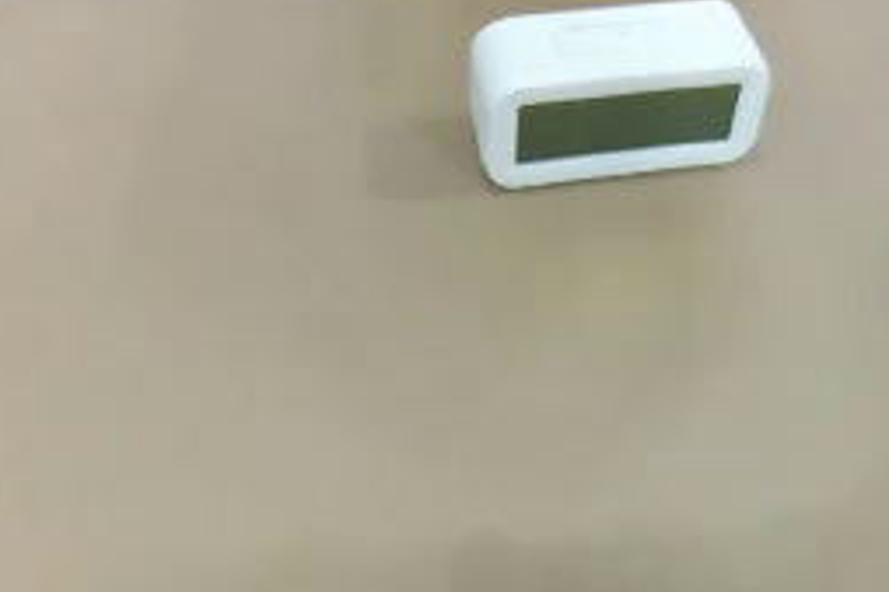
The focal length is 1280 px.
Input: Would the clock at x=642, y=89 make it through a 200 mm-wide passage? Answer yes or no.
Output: yes
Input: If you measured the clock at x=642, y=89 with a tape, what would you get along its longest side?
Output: I'd put the clock at x=642, y=89 at 138 mm.
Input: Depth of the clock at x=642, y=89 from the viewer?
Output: The clock at x=642, y=89 sits about 568 mm away.
